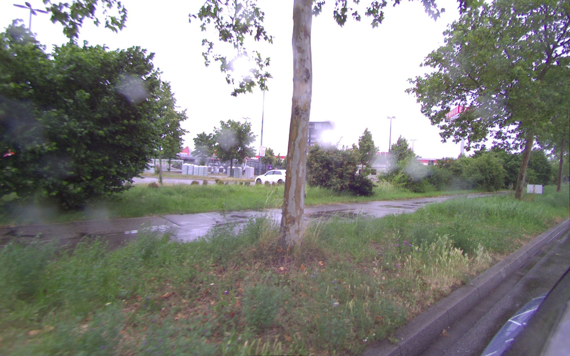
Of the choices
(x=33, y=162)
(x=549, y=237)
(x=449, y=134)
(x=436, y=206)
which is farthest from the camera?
(x=449, y=134)

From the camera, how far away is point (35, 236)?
5.83m

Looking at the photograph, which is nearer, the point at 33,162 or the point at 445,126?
the point at 33,162

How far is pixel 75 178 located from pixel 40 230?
209 cm

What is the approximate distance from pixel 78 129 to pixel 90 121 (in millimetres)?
415

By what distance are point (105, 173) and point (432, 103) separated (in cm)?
1351

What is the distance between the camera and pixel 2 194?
8.20m

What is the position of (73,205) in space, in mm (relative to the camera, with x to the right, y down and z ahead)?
(-6083, 879, 8614)

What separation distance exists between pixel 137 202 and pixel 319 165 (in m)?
10.3

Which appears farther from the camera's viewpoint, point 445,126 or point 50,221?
point 445,126

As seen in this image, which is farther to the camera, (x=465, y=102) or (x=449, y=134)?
(x=449, y=134)

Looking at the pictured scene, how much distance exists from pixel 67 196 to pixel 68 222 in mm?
1080

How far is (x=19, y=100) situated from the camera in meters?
7.37

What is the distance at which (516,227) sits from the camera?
24.5ft

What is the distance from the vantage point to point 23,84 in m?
6.96

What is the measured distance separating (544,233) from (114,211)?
11.3 metres

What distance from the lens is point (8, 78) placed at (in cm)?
742

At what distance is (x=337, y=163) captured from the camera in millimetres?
17497

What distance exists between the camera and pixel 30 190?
7820mm

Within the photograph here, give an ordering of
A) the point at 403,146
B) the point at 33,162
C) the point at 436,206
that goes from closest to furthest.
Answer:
the point at 33,162
the point at 436,206
the point at 403,146

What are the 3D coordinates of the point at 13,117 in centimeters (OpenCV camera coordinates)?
(-709, -145, 779)

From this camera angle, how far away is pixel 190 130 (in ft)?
59.2

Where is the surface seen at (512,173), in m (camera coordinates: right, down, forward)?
(28.66, -0.18, 36.50)
